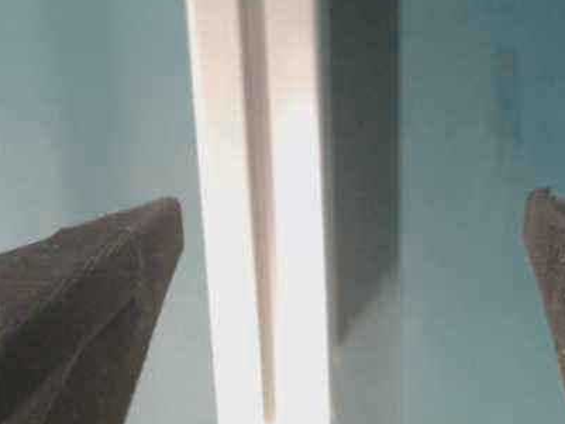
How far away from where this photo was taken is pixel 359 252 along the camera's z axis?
0.29 m

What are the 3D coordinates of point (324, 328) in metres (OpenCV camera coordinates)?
(0.011, 0.030, 0.235)

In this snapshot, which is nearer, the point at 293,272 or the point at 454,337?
the point at 293,272

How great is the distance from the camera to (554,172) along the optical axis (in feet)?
0.89

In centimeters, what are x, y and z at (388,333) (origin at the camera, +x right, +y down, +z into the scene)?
(3.4, 3.9, 29.5)

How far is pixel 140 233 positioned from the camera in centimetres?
13.0

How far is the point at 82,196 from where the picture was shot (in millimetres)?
285

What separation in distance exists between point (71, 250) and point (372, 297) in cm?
18.4

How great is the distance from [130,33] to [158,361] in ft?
0.35

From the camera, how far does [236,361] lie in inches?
9.28

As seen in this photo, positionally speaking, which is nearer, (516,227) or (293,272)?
(293,272)

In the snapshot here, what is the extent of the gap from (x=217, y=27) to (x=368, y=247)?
0.340ft

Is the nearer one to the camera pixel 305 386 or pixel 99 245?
pixel 99 245

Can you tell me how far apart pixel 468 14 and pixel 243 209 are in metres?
0.09

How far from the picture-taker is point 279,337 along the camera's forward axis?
0.784 feet

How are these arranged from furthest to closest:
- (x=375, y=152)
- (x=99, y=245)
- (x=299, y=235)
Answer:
1. (x=375, y=152)
2. (x=299, y=235)
3. (x=99, y=245)

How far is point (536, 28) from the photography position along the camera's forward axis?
10.18 inches

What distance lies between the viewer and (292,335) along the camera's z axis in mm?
236

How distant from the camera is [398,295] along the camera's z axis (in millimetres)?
290

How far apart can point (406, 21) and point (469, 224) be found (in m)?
0.07

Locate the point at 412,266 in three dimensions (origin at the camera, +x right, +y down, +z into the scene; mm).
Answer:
(41, 17, 286)

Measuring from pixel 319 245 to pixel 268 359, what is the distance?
0.125ft

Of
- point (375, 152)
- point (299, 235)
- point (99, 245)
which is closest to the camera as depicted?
point (99, 245)
